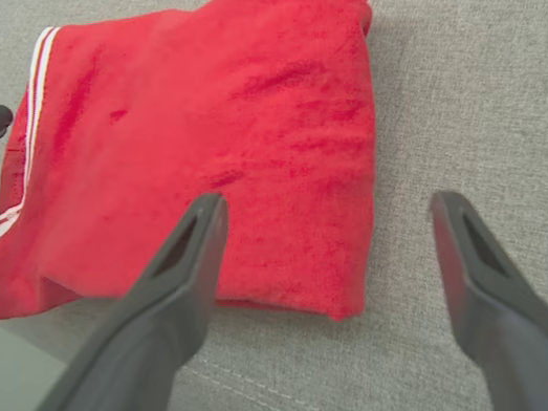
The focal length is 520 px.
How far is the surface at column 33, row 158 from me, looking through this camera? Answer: About 9.9 in
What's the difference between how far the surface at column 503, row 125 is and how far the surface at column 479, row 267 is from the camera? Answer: About 3.7 in
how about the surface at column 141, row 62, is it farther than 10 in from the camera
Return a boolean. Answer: False
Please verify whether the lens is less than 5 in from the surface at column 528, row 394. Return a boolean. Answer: True
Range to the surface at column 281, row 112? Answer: About 6.7 in
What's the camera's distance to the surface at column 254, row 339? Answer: About 8.3 in
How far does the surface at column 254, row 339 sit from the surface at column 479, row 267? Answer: About 5.5 in
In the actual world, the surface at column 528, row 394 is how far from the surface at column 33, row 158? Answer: About 9.5 in
